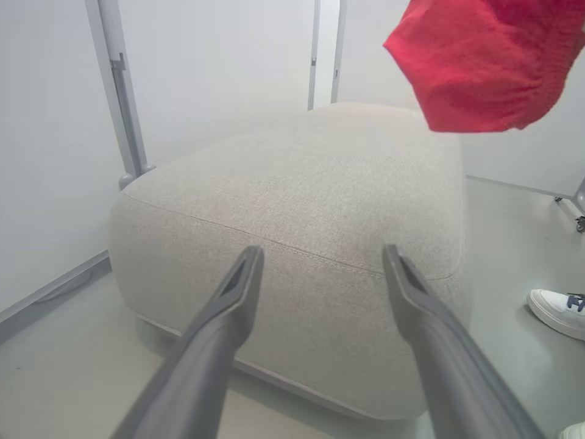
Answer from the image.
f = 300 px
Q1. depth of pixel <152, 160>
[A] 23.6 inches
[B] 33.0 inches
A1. B

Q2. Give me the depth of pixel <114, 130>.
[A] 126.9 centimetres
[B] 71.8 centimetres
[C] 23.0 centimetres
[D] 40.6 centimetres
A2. B

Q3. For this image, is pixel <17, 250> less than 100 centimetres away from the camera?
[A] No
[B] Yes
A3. B

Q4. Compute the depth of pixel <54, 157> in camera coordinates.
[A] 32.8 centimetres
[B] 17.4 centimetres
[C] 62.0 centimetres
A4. C

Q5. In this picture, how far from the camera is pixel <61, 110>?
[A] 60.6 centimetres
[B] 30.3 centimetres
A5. A

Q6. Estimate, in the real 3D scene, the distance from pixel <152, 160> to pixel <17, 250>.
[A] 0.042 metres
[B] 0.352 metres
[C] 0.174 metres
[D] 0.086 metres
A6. B

